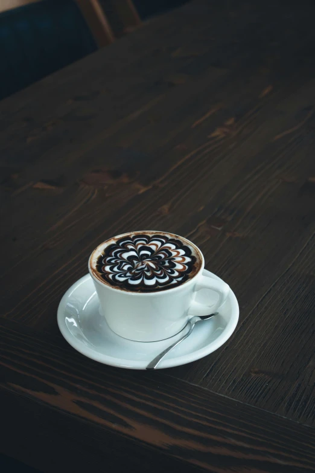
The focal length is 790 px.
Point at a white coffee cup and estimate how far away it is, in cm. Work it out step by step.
Location: (154, 303)
Edge pixels: (99, 302), (226, 296)
Span in the image = sqrt((226 - 99)**2 + (302 - 296)**2) = 127 px
True span ~ 10.8 cm
Depth = focal length * true span / span in the image = 790 * 10.8 / 127 = 67.2 cm
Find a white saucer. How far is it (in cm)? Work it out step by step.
Location: (137, 353)
Edge pixels: (59, 325), (227, 338)
Span in the image = sqrt((227 - 59)**2 + (338 - 325)**2) = 169 px
True span ~ 14.6 cm
Depth = focal length * true span / span in the image = 790 * 14.6 / 169 = 68.2 cm
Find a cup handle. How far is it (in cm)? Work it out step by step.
Location: (213, 287)
Edge pixels: (192, 315), (220, 281)
Span in the image = sqrt((220 - 192)**2 + (315 - 281)**2) = 44 px
True span ~ 3.8 cm
Depth = focal length * true span / span in the image = 790 * 3.8 / 44 = 68.2 cm
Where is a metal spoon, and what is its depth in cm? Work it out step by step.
Location: (176, 343)
Edge pixels: (146, 369), (217, 312)
Span in the image = sqrt((217 - 146)**2 + (369 - 312)**2) = 91 px
True span ~ 7.5 cm
Depth = focal length * true span / span in the image = 790 * 7.5 / 91 = 65.1 cm
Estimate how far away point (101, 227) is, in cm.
88.6
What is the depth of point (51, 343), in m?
0.710
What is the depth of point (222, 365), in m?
0.678
